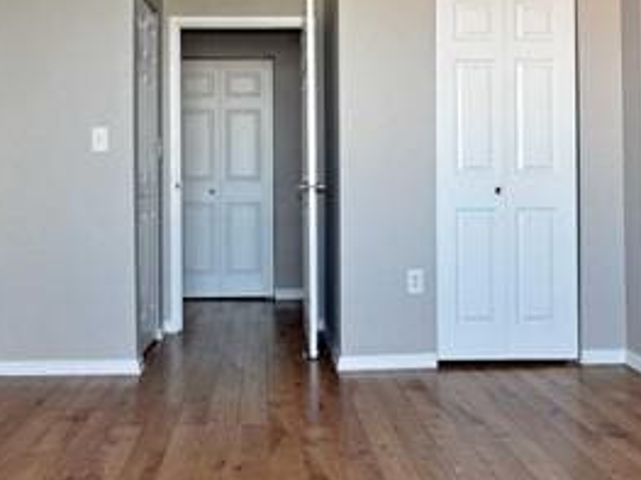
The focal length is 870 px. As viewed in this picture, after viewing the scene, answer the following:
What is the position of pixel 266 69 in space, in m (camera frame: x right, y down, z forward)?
(-0.44, -1.38, 6.95)

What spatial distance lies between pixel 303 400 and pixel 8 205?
5.57 ft

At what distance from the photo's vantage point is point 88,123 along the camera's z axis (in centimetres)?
414

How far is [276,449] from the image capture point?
3.02 m

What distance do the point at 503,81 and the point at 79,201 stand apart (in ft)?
7.10

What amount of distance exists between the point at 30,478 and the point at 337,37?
8.22 feet

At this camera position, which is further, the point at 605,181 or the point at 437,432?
the point at 605,181

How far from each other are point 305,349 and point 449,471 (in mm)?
2155

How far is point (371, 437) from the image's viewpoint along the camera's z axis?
3.18 meters

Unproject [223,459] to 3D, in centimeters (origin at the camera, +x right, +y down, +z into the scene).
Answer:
(-32, 71, 292)

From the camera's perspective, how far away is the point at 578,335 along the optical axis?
14.5 feet

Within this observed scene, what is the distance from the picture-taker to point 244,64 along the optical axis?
22.8 feet

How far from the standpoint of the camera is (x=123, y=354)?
4244 mm

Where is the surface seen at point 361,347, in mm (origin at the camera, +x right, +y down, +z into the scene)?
(199, 514, 4316)

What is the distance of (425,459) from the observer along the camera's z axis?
9.60ft

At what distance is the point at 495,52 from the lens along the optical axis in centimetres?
430

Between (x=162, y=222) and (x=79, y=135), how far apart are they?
3.72 ft

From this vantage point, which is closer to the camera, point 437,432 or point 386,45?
point 437,432

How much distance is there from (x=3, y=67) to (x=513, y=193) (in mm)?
2563

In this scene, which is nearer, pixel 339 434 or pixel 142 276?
pixel 339 434

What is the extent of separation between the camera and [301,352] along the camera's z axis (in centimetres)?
485
